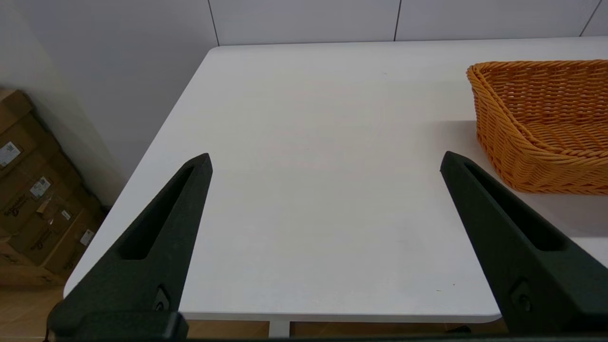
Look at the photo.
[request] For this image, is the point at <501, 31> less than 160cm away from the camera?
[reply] yes
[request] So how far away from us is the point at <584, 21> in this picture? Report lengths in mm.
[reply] 660mm from the camera.
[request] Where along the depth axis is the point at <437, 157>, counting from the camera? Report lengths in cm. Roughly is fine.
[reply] Roughly 41cm from the viewpoint.
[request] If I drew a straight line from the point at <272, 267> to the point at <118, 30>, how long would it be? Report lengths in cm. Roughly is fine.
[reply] My estimate is 67cm.
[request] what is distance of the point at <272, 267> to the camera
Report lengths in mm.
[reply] About 298mm.
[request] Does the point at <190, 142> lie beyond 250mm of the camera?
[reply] yes
